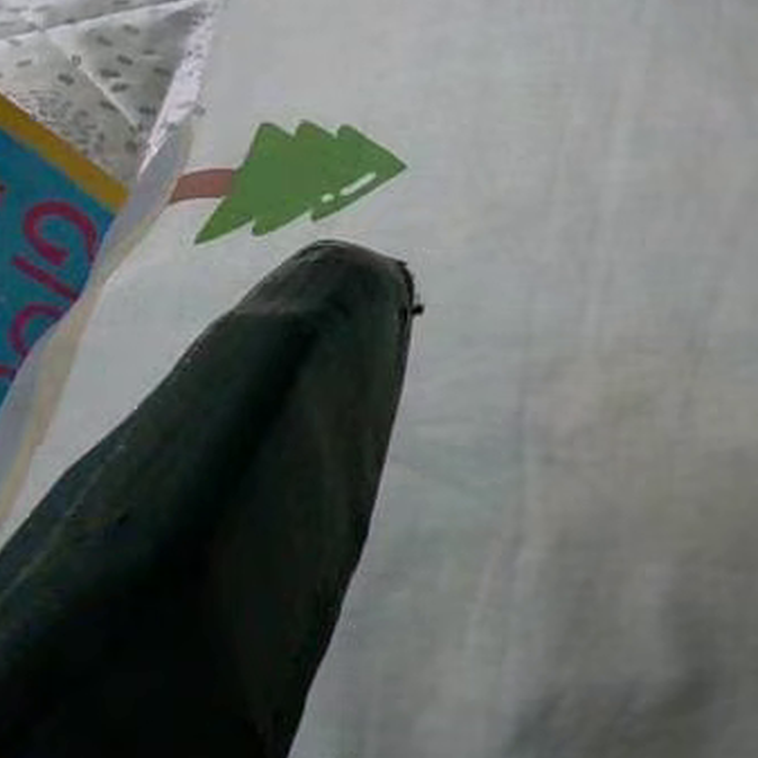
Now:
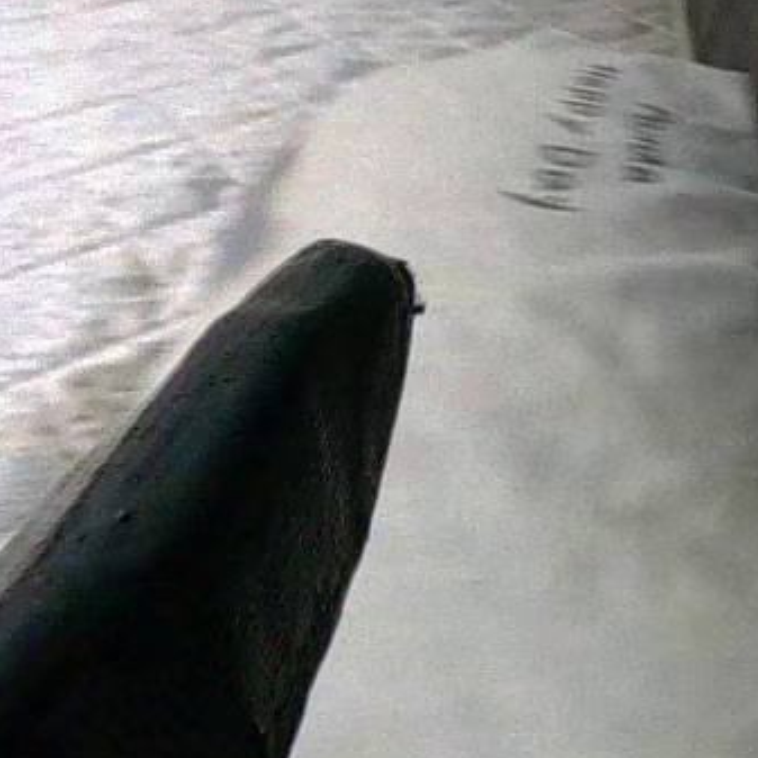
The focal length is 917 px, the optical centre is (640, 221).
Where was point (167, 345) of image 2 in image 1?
[197, 16]
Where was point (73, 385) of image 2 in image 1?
[91, 42]
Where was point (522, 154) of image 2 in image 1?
out of view
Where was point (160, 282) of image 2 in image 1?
out of view
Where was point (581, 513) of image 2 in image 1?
out of view
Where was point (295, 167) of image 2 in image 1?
out of view
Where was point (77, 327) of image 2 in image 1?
out of view
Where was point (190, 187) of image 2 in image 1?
out of view
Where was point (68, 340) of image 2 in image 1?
out of view
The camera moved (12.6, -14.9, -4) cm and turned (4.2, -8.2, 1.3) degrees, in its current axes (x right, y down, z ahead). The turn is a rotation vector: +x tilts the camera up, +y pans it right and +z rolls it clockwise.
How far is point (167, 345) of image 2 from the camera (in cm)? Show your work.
Same point in image 1: (197, 16)
Lens distortion: small
With the camera's turn undone = (197, 16) rotated by (-4.2, 8.2, -1.3) degrees = (350, 103)
Parallax in y = 103 - 345 = -242 px
Pixels from centre = 103 - 221 = -118 px
Depth = (focal length * move down - pixels from centre * move ahead) / parallax = (917 * (-14.9) - (-118) * (-4)) / (-242) = (-13663.3 - 472) / (-242) = -14135.3 / (-242) = 58.4 cm
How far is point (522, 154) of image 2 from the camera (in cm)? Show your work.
Same point in image 1: out of view, so can't triangulate
Depth: about 45.0 cm
